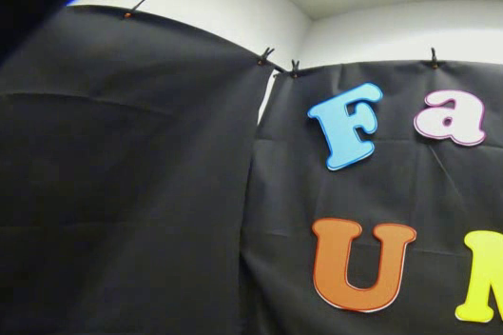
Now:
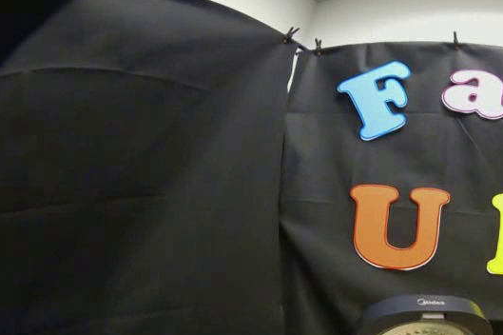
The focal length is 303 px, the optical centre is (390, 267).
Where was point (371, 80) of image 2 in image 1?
[341, 104]
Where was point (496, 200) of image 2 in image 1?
[469, 238]
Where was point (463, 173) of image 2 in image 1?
[434, 207]
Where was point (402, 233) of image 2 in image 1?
[363, 273]
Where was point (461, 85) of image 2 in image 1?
[436, 107]
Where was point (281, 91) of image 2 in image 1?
[252, 117]
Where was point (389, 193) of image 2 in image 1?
[352, 229]
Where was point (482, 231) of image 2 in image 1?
[452, 273]
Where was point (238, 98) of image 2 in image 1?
[205, 125]
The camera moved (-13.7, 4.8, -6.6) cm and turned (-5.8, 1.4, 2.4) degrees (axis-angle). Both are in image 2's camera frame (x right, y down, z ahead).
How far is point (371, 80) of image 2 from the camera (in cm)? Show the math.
Same point in image 1: (341, 104)
Lens distortion: too large to triangulate
Depth ≈ 88.4 cm
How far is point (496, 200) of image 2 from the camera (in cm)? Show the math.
Same point in image 1: (469, 238)
Lens distortion: too large to triangulate
Depth ≈ 89.2 cm
